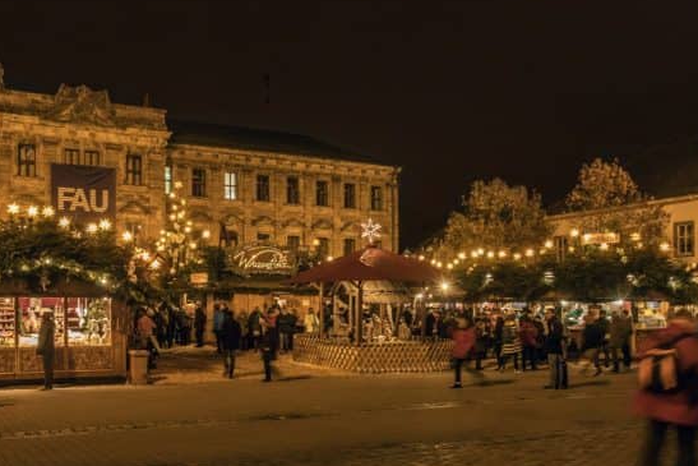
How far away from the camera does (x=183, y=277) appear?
30.1 metres

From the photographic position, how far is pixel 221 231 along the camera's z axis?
4529 centimetres

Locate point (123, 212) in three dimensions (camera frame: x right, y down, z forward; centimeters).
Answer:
(-1267, -119, 4326)

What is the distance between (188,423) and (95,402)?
3.40 m

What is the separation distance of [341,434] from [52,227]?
10.8 meters

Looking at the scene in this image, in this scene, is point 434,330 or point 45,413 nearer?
point 45,413

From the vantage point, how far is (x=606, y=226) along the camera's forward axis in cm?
4324

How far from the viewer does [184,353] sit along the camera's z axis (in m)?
27.9

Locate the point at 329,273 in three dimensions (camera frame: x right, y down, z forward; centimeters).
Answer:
(-53, 109, 2098)

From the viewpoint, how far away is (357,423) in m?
12.2

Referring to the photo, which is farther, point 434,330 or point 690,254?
point 690,254

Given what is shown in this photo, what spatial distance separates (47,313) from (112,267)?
2.65 m

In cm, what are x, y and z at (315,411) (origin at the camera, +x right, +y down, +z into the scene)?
(-58, 311, 1355)

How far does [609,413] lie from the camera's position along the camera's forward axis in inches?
543

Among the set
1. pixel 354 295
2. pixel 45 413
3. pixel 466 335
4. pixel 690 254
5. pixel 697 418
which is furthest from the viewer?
pixel 690 254

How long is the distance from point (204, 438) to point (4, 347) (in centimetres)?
927

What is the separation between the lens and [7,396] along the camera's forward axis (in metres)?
15.5

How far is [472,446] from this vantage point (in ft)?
33.2

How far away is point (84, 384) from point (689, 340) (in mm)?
14505

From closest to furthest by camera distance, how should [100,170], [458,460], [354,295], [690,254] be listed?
[458,460]
[354,295]
[100,170]
[690,254]

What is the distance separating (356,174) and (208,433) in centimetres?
4311

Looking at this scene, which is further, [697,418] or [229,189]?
[229,189]

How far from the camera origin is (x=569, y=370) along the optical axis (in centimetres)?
2301
